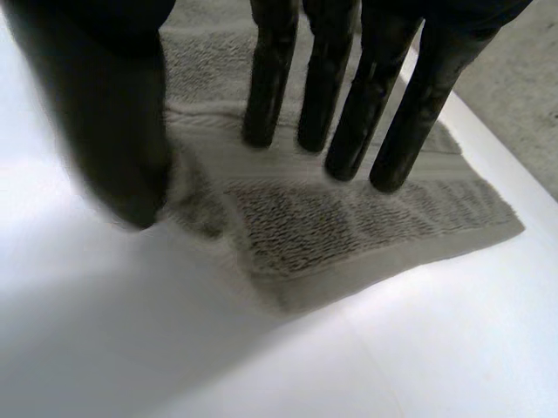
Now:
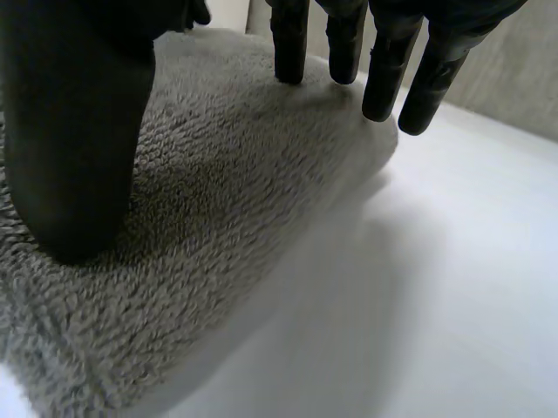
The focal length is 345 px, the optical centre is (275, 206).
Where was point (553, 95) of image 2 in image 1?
[499, 79]
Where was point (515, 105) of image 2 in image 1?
[469, 78]
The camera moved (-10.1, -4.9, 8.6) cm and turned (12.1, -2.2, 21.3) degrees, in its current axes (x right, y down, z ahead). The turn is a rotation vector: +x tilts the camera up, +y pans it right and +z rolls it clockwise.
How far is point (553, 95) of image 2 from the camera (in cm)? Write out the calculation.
In image 1: (499, 79)
Lens distortion: small
Without the rotation = (499, 79) rotated by (-12.1, 2.2, -21.3) degrees = (454, 84)
Shift in x = 454 - 553 = -99 px
Pixels from centre = 454 - 275 = 179 px
Depth = (focal length * move right - pixels from centre * move ahead) / shift = (345 * (-10.1) - 179 * 8.6) / (-99) = (-3484.5 - 1539.4) / (-99) = -5023.9 / (-99) = 50.7 cm
